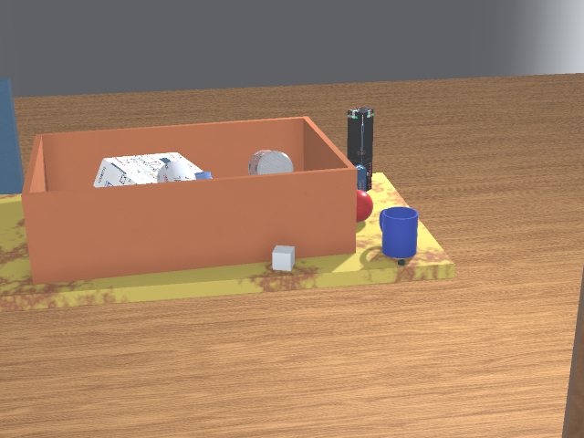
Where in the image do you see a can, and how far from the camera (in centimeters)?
(269,162), 167.9 centimeters

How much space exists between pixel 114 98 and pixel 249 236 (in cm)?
473.4

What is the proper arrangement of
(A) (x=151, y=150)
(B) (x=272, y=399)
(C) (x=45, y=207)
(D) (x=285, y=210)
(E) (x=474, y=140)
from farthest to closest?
(E) (x=474, y=140)
(B) (x=272, y=399)
(A) (x=151, y=150)
(D) (x=285, y=210)
(C) (x=45, y=207)

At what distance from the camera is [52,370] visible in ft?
8.630

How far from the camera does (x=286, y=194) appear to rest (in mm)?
1550

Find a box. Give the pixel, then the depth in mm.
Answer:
[361,140], 1883 mm

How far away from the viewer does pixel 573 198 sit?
13.193 ft

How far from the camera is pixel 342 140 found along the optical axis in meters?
4.971

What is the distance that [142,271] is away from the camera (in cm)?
154.3

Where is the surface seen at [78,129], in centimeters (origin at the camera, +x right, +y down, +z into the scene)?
(-134.3, -56.4, 528.1)

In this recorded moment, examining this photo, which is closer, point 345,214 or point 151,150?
point 345,214

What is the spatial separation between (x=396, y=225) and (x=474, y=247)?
6.546 feet

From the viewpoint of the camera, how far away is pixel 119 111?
18.637 feet

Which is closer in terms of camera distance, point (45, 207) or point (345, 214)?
point (45, 207)

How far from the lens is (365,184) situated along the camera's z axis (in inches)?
74.38

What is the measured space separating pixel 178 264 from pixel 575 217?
2.687 m

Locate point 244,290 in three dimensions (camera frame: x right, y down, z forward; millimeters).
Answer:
(-87, 130, 1528)

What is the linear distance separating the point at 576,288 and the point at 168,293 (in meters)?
2.064

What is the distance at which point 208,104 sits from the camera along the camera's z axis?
19.176 ft
